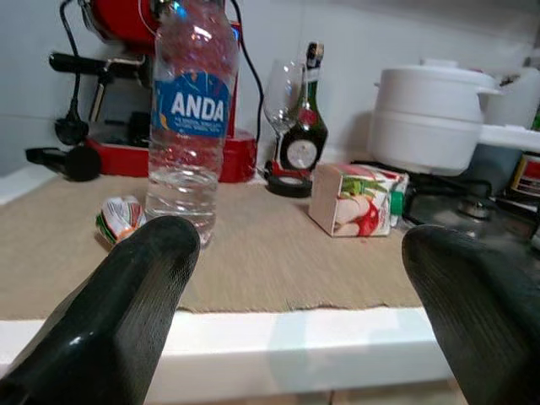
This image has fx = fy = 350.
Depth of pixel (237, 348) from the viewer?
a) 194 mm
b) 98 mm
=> a) 194 mm
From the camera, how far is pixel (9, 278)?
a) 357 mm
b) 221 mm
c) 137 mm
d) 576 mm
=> b) 221 mm
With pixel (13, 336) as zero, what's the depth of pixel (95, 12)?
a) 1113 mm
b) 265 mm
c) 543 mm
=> b) 265 mm
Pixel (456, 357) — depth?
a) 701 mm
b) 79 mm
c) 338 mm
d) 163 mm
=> b) 79 mm
